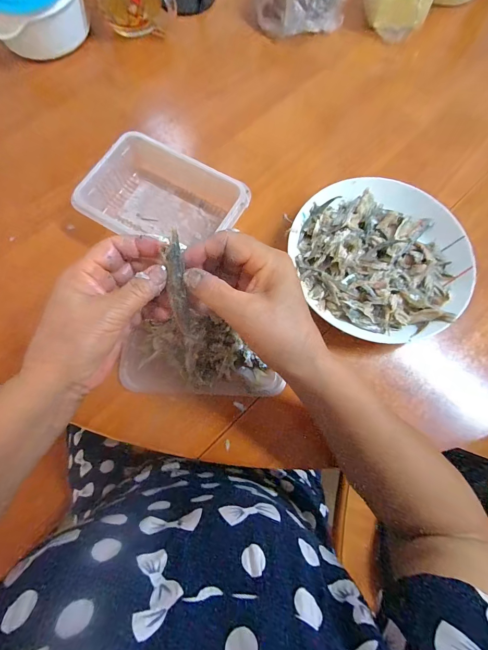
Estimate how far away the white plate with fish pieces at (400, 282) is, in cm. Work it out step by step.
Opposite edges: (290, 258), (475, 258)
Physical span ≈ 21.7 cm
Span in pixels = 475 - 290 = 185 px
Focal length ≈ 310 px
Depth = focal length · physical span / span in pixels = 310 · 21.7 / 185 = 36.4 cm
